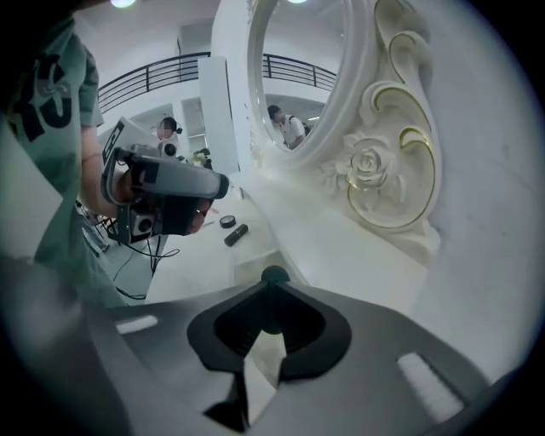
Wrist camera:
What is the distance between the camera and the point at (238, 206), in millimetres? 498 millimeters.
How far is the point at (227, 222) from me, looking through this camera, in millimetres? 371 millimeters.
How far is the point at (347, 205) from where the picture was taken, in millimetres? 197 millimeters.
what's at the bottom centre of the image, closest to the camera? It's the gripper's pair of black jaws.
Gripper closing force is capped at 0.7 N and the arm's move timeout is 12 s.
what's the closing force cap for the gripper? The closing force is capped at 0.7 N.
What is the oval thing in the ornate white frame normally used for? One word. Reflection
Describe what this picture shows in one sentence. A wide-angle gripper view of a white dressing table with an ornate mirror, with someone in a green shirt on the left holding a grey handheld device.
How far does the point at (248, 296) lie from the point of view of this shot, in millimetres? 80 millimeters.
